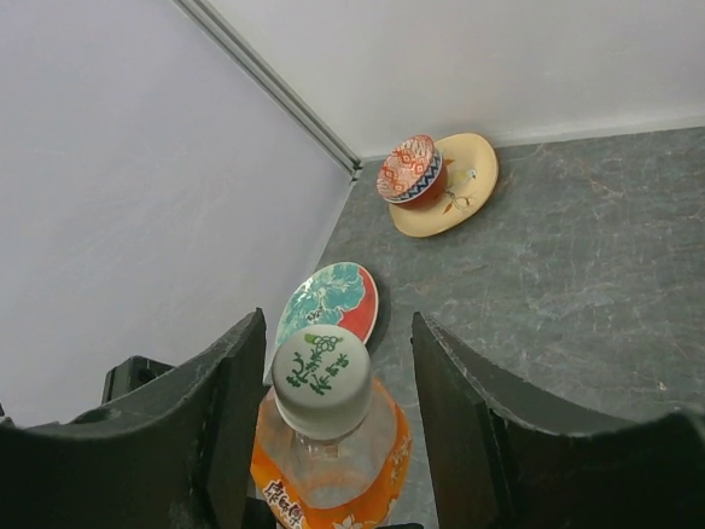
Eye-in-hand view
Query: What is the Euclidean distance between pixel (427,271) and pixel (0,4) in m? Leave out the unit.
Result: 0.686
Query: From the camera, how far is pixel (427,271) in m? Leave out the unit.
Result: 0.733
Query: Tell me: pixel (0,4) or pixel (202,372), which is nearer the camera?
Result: pixel (202,372)
